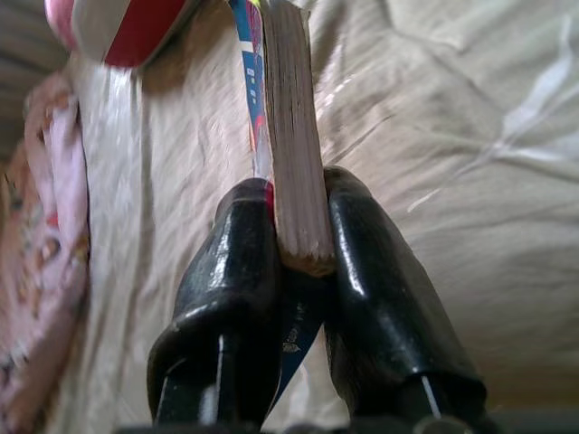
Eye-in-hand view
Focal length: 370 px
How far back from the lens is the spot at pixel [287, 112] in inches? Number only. 3.3
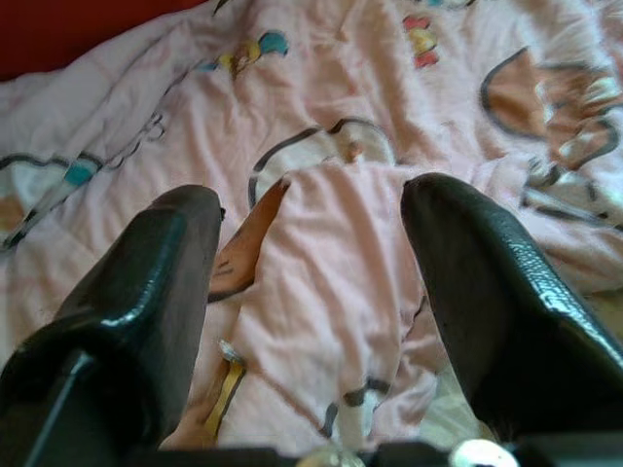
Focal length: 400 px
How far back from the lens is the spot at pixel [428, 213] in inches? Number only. 3.5
